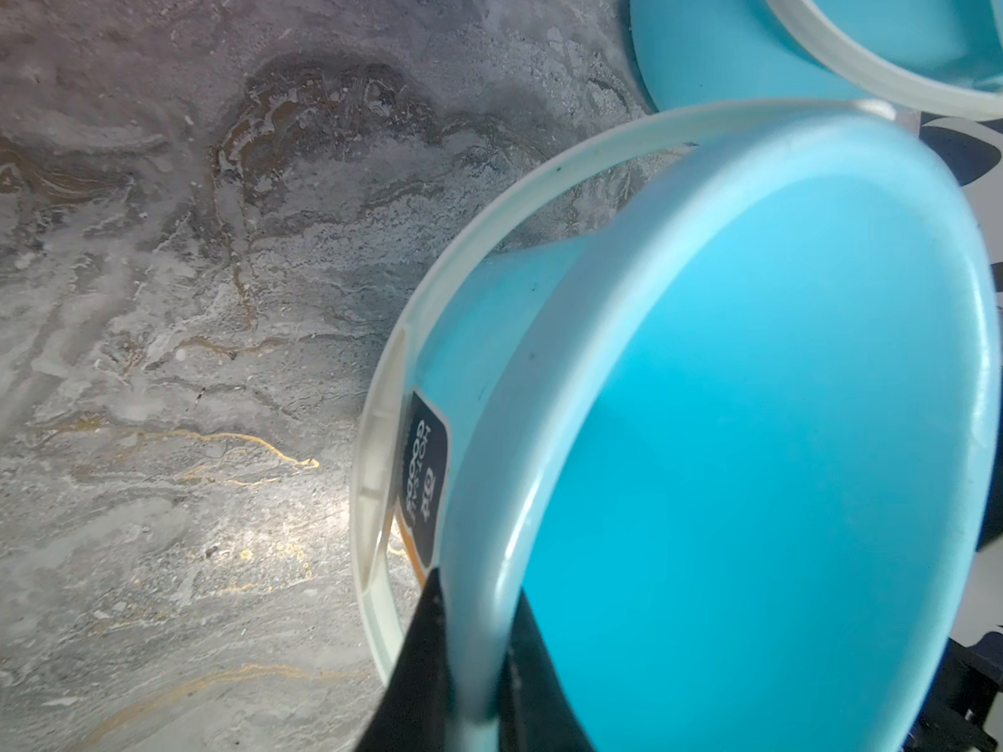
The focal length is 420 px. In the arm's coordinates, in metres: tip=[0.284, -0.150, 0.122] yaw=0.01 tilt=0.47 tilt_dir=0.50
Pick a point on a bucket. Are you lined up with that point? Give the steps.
Bucket: at (965, 58)
Spot straight below the gripper: (368, 396)
Offset right in the image ≈ 0.234 m
Offset up in the image ≈ 0.144 m
Image right, in the arm's axes = (cos(yaw), sin(yaw)) = (cos(0.01), sin(0.01)) = (1.000, 0.010)
Image up, in the arm's axes = (-sin(yaw), cos(yaw)) = (-0.010, 1.000)
Move = offset right × image right + offset up × image up = 0.234 × (1.000, 0.010) + 0.144 × (-0.010, 1.000) = (0.233, 0.146) m
Goal = tip + move = (0.284, -0.150) + (0.233, 0.146) = (0.517, -0.004) m
Length of the move = √(0.233² + 0.146²) = 0.275 m
Lined up (within 0.02 m)? 0.275 ≥ 0.02, so no
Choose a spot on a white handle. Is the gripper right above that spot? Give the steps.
White handle: at (844, 56)
Spot straight below the gripper: (368, 396)
Offset right in the image ≈ 0.202 m
Offset up in the image ≈ 0.149 m
Image right, in the arm's axes = (cos(yaw), sin(yaw)) = (cos(0.01), sin(0.01)) = (1.000, 0.010)
Image up, in the arm's axes = (-sin(yaw), cos(yaw)) = (-0.010, 1.000)
Move = offset right × image right + offset up × image up = 0.202 × (1.000, 0.010) + 0.149 × (-0.010, 1.000) = (0.201, 0.151) m
Goal = tip + move = (0.284, -0.150) + (0.201, 0.151) = (0.485, 0.001) m
Length of the move = √(0.201² + 0.151²) = 0.251 m
Lined up (within 0.02 m)? 0.251 ≥ 0.02, so no
